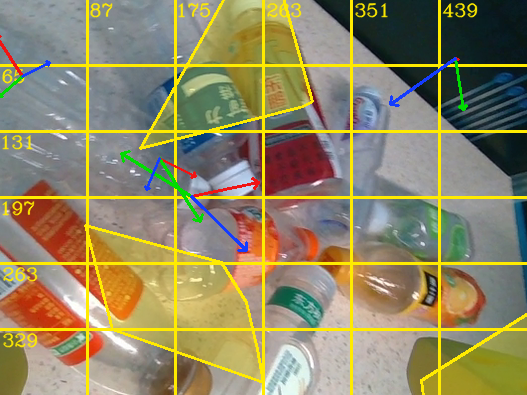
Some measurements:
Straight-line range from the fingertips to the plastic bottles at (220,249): 13.3cm.
